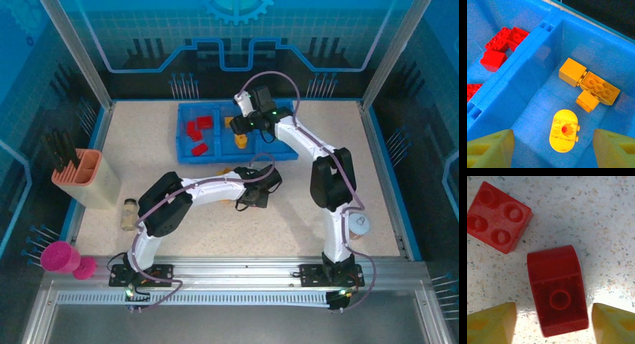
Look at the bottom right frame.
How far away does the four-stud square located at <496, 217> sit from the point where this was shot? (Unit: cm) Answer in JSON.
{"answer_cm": 8.3}

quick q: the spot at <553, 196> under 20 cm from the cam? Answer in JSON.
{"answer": true}

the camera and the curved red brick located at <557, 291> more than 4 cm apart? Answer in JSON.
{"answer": true}

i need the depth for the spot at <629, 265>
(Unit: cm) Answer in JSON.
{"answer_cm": 11.0}

